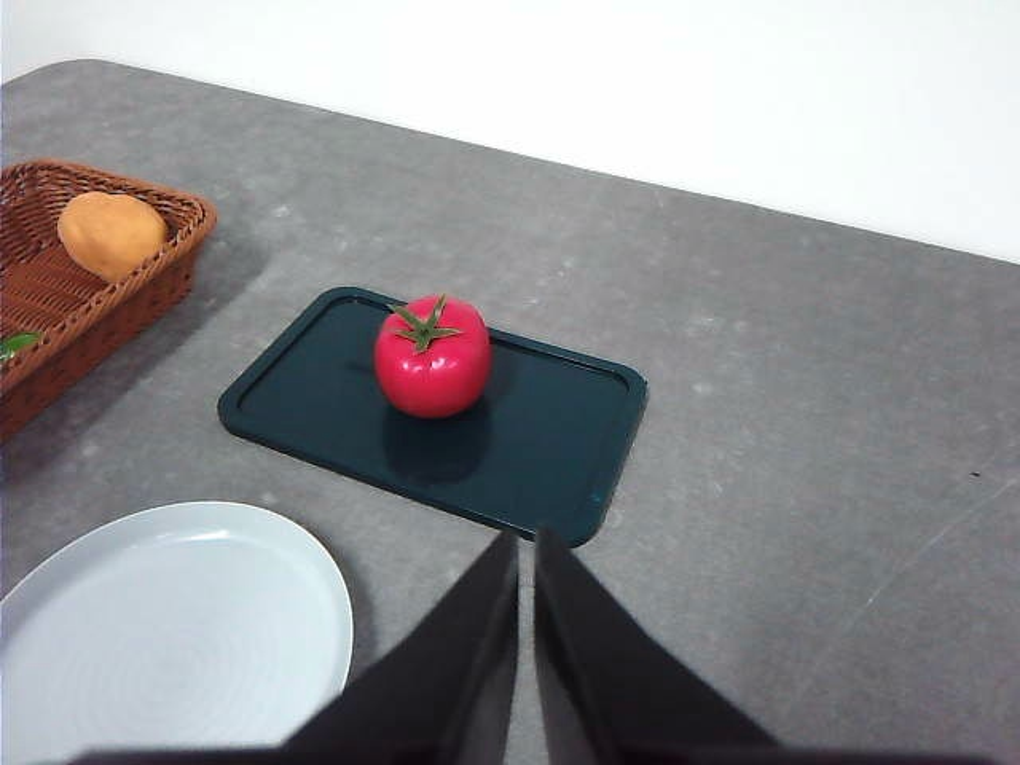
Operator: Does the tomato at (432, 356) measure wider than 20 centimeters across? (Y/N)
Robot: N
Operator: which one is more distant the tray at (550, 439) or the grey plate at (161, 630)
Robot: the tray
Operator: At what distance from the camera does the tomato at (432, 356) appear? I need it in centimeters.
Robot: 45.2 centimeters
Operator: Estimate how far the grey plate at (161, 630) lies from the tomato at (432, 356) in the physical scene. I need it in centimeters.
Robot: 21.0 centimeters
